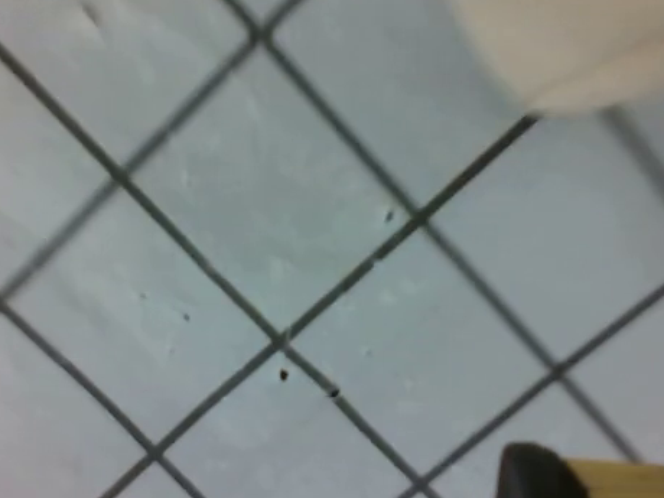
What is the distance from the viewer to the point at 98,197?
16.82 inches

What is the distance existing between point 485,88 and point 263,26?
0.355 feet

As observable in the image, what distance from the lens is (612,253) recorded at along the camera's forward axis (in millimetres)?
434

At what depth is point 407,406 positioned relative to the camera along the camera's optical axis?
0.45 meters

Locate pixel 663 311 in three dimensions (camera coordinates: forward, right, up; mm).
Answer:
(443, 163, -31)

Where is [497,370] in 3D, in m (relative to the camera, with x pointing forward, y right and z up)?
(0.444, 0.083, -0.061)

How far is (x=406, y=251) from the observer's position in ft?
1.42

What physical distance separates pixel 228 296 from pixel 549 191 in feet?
0.54

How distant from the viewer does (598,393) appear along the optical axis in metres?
0.45

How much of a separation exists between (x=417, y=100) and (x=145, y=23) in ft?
0.43

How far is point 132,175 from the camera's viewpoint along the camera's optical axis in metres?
0.42

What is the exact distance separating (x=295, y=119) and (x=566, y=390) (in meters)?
0.19

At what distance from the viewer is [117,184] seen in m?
0.42

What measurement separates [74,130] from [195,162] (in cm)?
6.0

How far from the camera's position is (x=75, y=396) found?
0.46m

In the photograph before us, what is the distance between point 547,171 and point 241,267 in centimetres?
15.5

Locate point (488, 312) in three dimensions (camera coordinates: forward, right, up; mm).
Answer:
(437, 78, -32)

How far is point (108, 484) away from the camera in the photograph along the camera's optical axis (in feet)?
1.55
